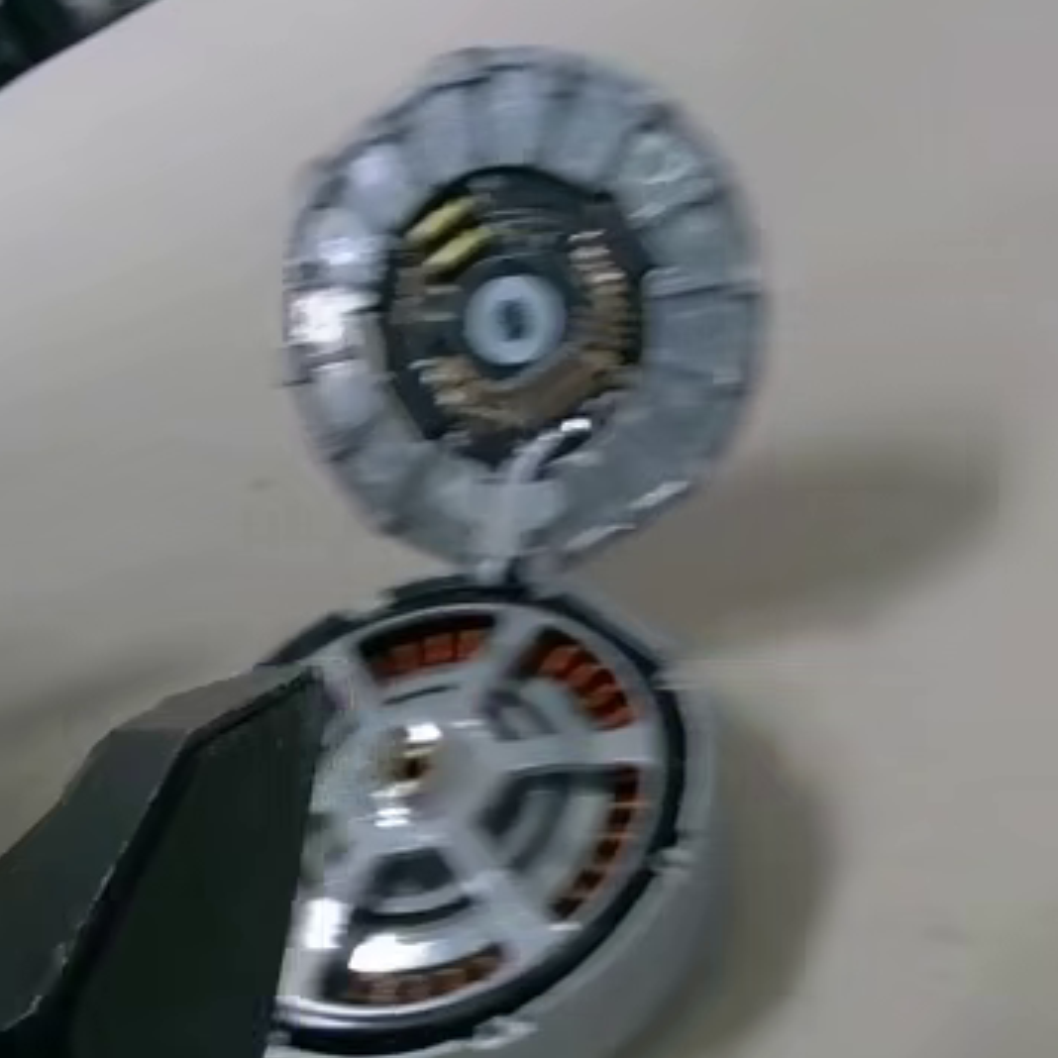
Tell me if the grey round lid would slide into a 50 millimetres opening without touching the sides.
no
